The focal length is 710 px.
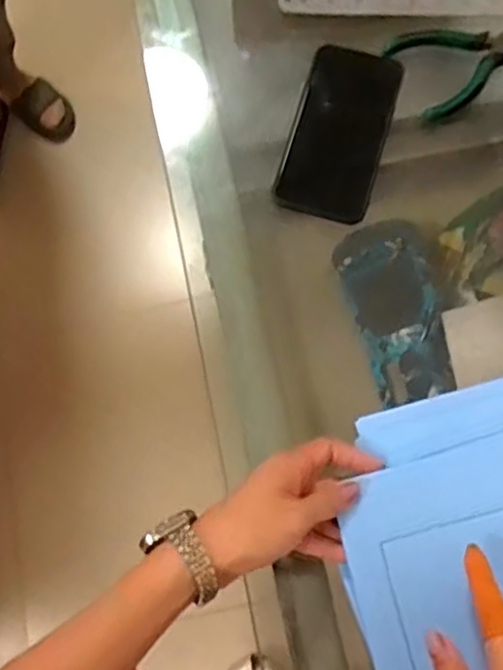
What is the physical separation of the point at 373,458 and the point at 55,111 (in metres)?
1.288

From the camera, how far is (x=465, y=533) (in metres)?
0.505

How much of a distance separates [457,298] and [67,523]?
984mm

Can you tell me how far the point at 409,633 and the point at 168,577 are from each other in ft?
0.590

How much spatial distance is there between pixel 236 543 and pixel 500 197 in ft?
3.453

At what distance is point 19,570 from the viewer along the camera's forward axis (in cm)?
158.6

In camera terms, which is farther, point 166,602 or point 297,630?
point 297,630

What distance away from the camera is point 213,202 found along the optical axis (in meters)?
0.598

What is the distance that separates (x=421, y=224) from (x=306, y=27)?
807 millimetres

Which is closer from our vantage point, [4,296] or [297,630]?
[297,630]

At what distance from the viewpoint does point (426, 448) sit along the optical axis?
1.741 ft

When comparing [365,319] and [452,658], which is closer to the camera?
[452,658]

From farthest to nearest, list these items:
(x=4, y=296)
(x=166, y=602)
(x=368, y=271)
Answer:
(x=4, y=296)
(x=368, y=271)
(x=166, y=602)

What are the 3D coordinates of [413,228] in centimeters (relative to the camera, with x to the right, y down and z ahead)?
(32.9, -21.7, 143.5)

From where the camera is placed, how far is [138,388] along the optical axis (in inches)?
64.31

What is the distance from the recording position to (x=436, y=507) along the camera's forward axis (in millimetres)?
511

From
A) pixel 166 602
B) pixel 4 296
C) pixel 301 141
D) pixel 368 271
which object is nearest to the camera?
pixel 166 602

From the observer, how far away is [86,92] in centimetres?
155.0

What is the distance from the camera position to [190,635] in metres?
1.274

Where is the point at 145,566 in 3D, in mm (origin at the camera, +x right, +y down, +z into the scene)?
(-64, 140, 437)

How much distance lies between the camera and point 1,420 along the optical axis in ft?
5.277

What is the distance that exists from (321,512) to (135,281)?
3.909 ft

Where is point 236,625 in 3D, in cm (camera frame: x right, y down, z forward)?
(-2.7, 51.5, 128.7)
